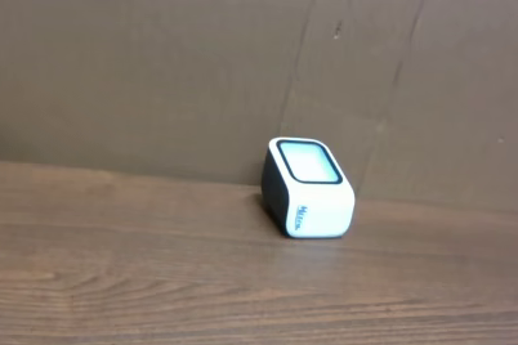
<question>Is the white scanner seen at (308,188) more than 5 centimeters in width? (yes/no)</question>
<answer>yes</answer>
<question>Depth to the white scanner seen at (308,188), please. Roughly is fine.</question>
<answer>approximately 49 centimeters</answer>
